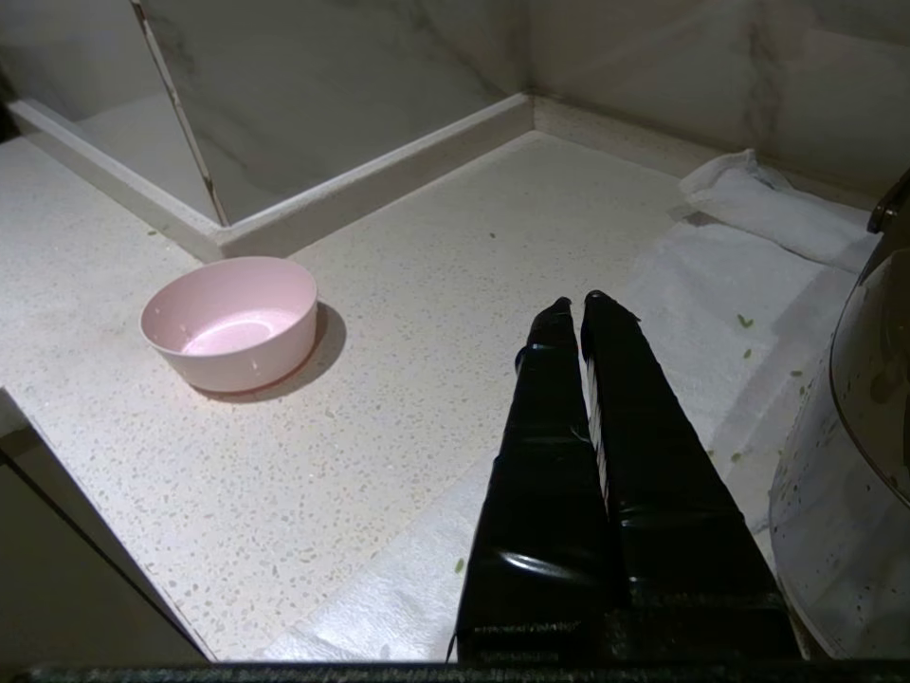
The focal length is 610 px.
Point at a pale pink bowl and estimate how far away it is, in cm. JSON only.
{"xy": [229, 316], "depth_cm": 48.5}
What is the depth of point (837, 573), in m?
0.22
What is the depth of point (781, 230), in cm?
52.8
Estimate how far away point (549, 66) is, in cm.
71.5
